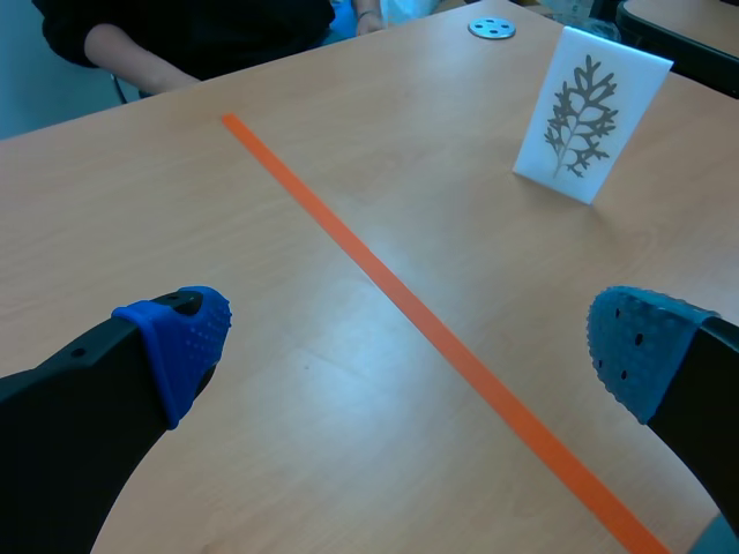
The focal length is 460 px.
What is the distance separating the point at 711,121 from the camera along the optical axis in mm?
593

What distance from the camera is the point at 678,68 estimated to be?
0.776m

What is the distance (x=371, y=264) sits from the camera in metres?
0.414

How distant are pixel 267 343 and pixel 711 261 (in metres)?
0.423

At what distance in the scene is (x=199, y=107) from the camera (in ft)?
1.863

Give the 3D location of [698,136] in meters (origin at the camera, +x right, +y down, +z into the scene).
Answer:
(0.412, -0.190, 0.570)

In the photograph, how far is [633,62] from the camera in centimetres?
37.6

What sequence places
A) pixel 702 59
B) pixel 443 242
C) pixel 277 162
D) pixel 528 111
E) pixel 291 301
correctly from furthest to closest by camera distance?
pixel 702 59 → pixel 528 111 → pixel 277 162 → pixel 443 242 → pixel 291 301

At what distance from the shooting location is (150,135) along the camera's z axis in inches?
20.73

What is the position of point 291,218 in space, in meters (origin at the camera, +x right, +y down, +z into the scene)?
(-0.081, -0.067, 0.449)

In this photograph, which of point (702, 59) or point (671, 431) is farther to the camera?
point (702, 59)

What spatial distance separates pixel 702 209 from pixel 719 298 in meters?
0.127

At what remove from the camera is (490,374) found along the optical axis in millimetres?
348

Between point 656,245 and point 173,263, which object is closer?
point 173,263

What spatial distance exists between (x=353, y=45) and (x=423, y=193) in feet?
1.170

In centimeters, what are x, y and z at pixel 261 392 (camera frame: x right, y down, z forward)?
(-8.2, 7.8, 33.2)

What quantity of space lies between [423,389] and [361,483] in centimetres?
8.1

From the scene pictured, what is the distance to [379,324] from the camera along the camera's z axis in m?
0.374

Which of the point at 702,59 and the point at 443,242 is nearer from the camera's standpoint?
the point at 443,242

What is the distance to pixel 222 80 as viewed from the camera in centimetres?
61.3

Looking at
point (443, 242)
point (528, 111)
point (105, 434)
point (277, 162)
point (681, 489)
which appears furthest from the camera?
point (528, 111)

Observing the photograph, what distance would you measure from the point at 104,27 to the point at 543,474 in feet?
3.079

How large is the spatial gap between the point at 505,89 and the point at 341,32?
476 millimetres
